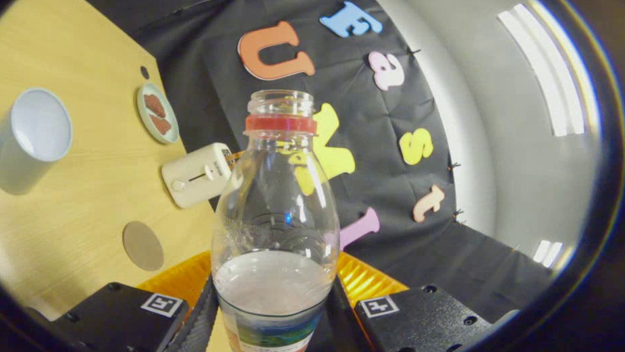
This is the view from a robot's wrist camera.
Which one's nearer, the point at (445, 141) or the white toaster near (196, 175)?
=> the white toaster near (196, 175)
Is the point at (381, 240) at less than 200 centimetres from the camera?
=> yes
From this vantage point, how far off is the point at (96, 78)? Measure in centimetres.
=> approximately 24.7 centimetres
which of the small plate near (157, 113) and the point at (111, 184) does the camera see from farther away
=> the small plate near (157, 113)
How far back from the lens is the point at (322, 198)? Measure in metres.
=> approximately 0.094 metres
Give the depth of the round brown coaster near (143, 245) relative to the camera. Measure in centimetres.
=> approximately 27.0 centimetres
